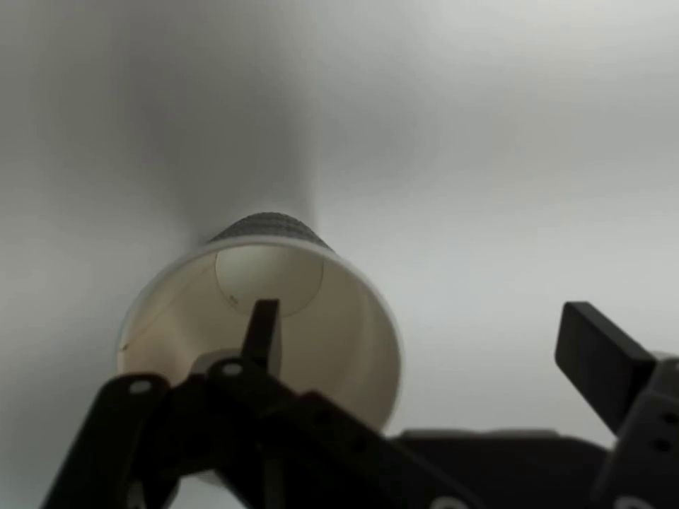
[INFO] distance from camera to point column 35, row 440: 10.8 in
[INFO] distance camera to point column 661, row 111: 10.7 in
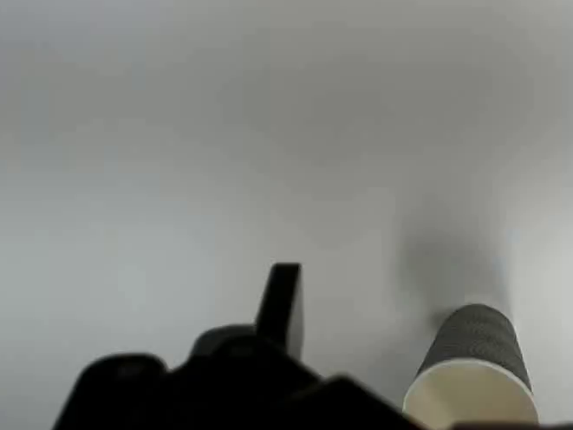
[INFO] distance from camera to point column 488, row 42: 17.5 in
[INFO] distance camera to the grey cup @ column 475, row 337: 16.6 in
